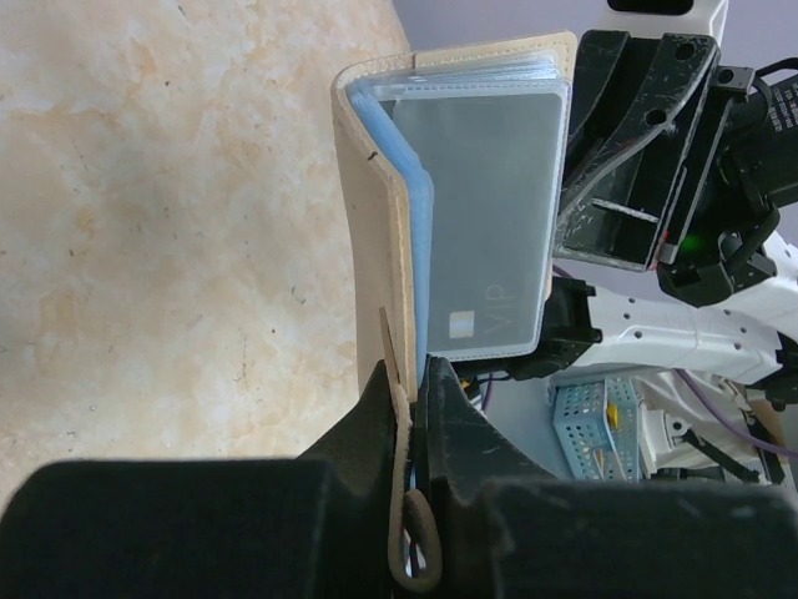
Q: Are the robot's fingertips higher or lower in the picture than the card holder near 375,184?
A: Lower.
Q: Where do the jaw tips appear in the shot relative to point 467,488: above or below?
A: Above.
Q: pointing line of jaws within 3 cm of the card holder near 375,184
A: No.
